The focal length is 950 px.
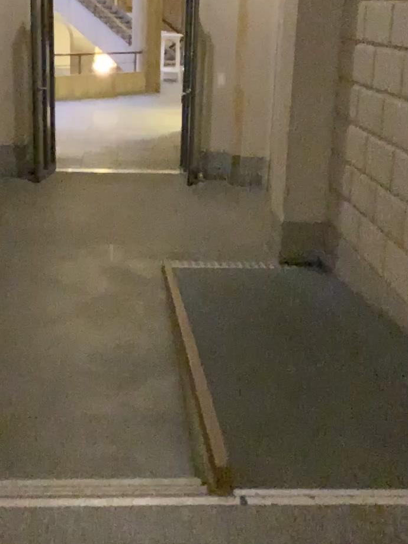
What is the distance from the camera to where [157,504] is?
10.1 ft

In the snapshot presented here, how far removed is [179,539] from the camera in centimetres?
288

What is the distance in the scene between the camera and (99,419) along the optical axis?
4.59 m

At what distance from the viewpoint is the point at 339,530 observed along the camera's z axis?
2.96 metres

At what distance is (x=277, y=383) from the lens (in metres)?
4.30
